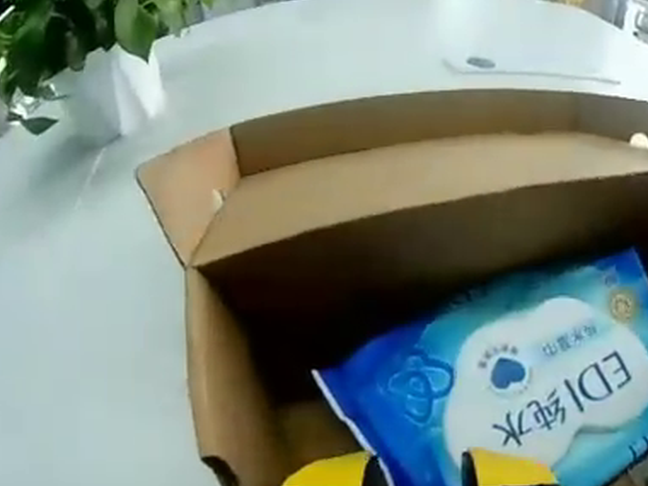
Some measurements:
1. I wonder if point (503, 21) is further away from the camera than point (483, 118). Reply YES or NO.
YES.
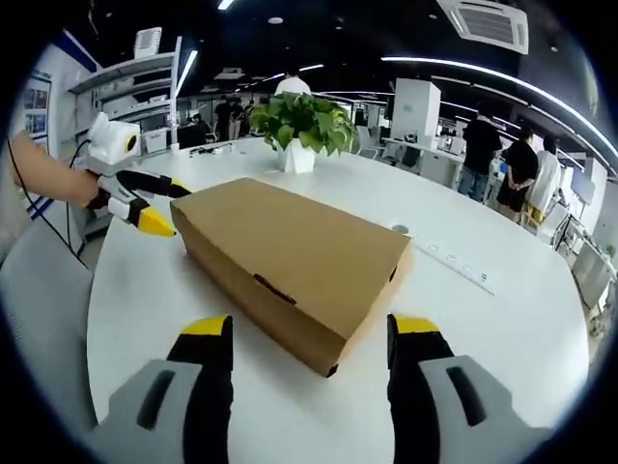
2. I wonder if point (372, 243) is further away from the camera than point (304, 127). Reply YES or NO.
NO.
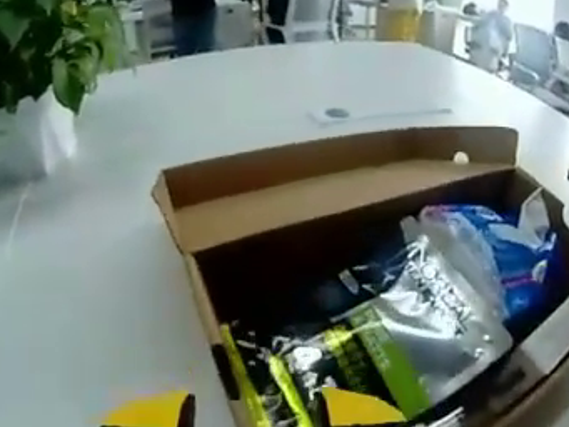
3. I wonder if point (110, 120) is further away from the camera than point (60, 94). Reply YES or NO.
YES.
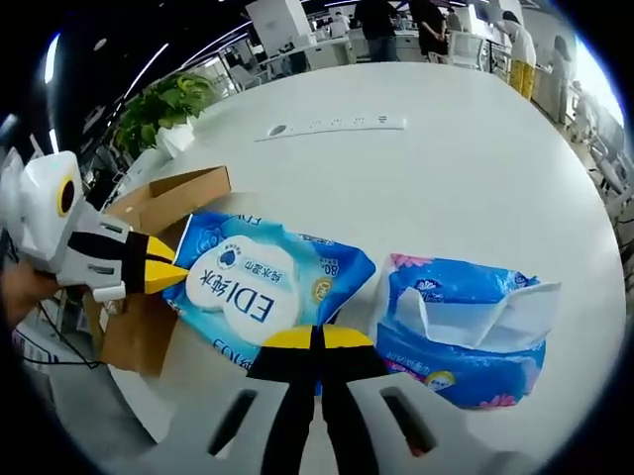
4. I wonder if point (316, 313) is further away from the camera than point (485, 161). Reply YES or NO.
NO.
